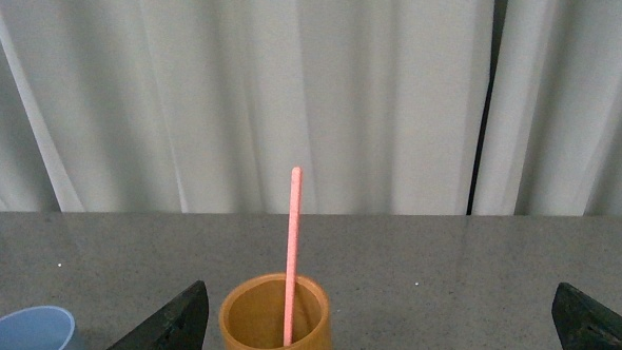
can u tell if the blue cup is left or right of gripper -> left
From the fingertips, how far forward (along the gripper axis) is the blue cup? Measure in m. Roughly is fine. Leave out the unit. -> 0.16
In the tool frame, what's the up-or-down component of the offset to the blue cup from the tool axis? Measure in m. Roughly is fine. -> down 0.22
